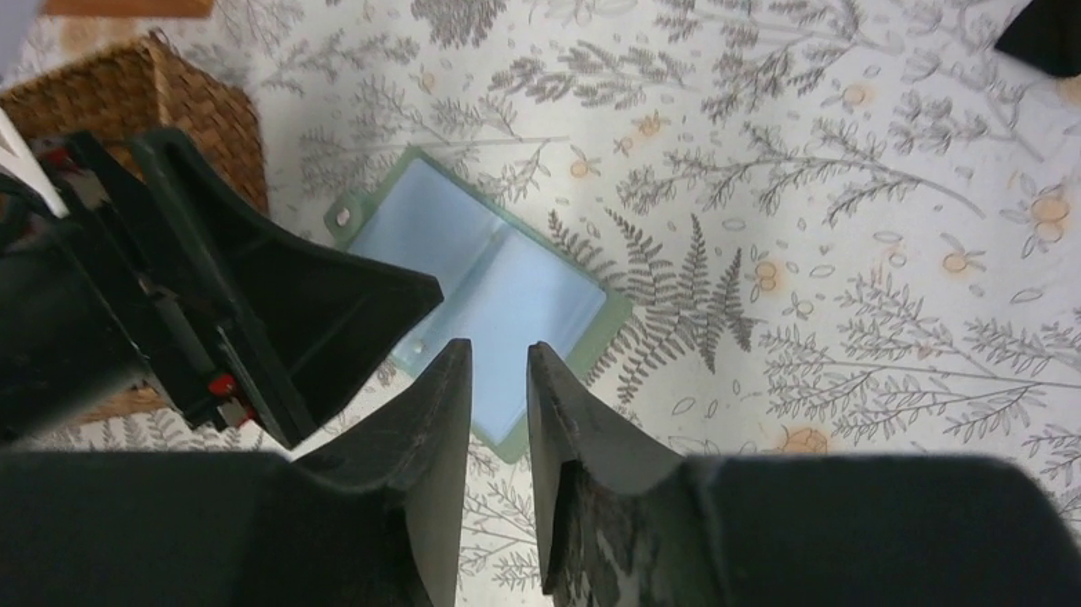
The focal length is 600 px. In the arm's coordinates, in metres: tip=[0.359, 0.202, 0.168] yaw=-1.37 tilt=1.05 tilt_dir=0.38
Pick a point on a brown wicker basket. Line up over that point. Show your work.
Brown wicker basket: pixel (127, 90)
Spot straight below the gripper: (596, 362)
Error right in the image ≈ -0.269 m
Error up in the image ≈ 0.165 m
Image right, in the arm's axes = (cos(yaw), sin(yaw)) = (cos(-1.37), sin(-1.37)) = (0.199, -0.980)
Image up, in the arm's axes = (-sin(yaw), cos(yaw)) = (0.980, 0.199)
Move = error right * image right + error up * image up = -0.269 * (0.199, -0.980) + 0.165 * (0.980, 0.199) = (0.108, 0.296) m
Goal = tip + move = (0.359, 0.202) + (0.108, 0.296) = (0.467, 0.498) m
Length of the move = sqrt(0.108^2 + 0.296^2) = 0.315 m
Lined up before the move (within 0.02 m)? 0.315 >= 0.02, so no
